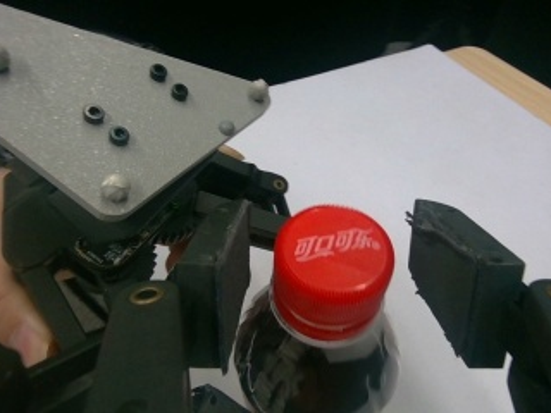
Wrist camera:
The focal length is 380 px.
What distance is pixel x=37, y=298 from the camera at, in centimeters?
11.7 centimeters
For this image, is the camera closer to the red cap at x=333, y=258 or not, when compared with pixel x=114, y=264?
Yes
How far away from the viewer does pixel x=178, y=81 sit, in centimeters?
10.2 centimeters
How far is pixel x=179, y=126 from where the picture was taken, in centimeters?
9.7 centimeters
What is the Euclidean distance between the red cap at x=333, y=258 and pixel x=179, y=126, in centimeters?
5.3 centimeters
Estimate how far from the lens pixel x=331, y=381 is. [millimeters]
112 millimeters
